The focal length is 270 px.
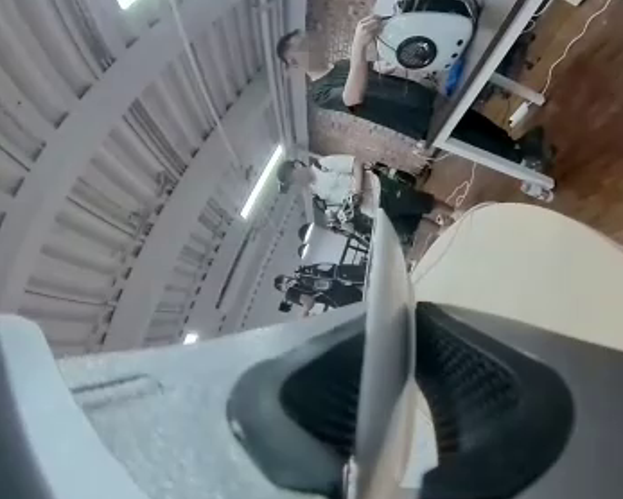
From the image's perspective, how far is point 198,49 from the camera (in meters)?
2.29

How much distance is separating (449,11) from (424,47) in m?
0.28

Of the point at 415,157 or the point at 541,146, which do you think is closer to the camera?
the point at 541,146

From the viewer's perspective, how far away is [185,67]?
7.575ft

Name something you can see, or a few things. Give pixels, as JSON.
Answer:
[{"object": "plate", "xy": [385, 268]}]

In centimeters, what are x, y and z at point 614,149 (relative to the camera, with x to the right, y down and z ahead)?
(119.9, -33.2, 59.4)

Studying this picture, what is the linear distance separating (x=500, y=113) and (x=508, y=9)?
1.87 metres

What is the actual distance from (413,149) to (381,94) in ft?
10.45

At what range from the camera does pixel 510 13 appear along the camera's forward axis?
0.40 m

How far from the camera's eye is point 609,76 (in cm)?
56.7

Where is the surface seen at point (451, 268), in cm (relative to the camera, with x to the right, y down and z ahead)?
(26.6, 4.8, 49.1)

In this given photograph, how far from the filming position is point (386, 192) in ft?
6.71

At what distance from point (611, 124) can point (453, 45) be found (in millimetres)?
815

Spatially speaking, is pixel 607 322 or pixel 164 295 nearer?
pixel 607 322

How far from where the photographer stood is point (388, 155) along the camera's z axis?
174.70 inches

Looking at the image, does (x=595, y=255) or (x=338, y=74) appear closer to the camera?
(x=595, y=255)

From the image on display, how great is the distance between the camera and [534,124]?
1.22m

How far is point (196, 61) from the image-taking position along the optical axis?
237.8 centimetres
